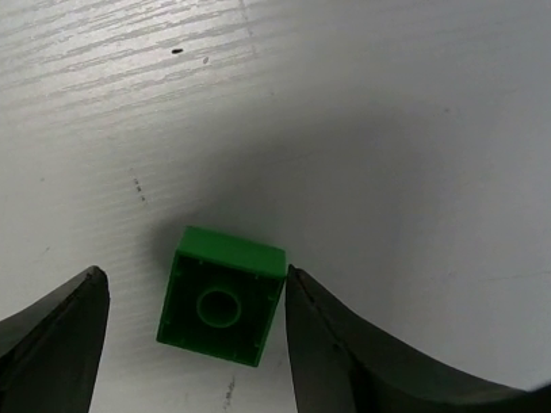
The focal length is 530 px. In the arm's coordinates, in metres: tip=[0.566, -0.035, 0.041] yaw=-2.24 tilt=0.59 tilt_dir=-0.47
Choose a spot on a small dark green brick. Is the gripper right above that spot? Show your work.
Small dark green brick: at (221, 302)
Going straight down, the gripper lands at: (198, 274)
Offset right in the image ≈ 0.006 m
Offset up in the image ≈ -0.009 m
Image right, in the arm's axes = (cos(yaw), sin(yaw)) = (cos(-2.24), sin(-2.24)) = (-0.620, -0.784)
Image up, in the arm's axes = (-sin(yaw), cos(yaw)) = (0.784, -0.620)
Move = offset right · image right + offset up · image up = 0.006 · (-0.620, -0.784) + (-0.009) · (0.784, -0.620) = (-0.011, 0.001) m
Target = tip + move = (0.566, -0.035) + (-0.011, 0.001) = (0.555, -0.034) m
Length of the move = √((-0.011)² + 0.001²) = 0.011 m
Lined up (within 0.02 m)? 0.011 < 0.02, so yes
